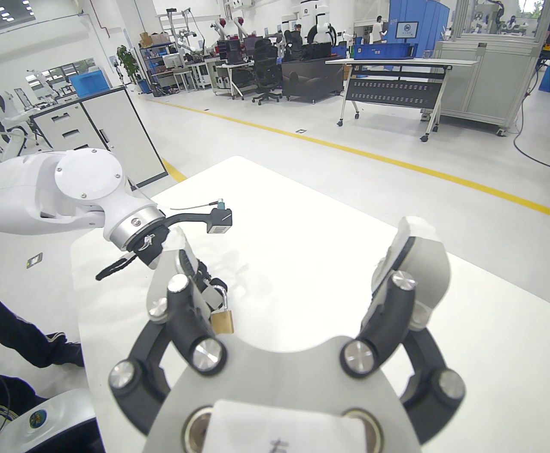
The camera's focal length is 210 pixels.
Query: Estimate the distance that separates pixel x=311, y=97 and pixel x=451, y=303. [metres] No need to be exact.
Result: 4.5
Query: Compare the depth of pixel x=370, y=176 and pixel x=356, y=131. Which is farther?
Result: pixel x=356, y=131
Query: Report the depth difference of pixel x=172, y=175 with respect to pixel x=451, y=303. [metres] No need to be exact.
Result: 2.0
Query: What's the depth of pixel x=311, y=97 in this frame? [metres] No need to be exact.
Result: 4.0
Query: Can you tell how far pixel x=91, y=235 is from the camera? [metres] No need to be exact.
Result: 0.6
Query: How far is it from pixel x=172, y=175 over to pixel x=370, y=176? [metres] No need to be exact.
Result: 2.0
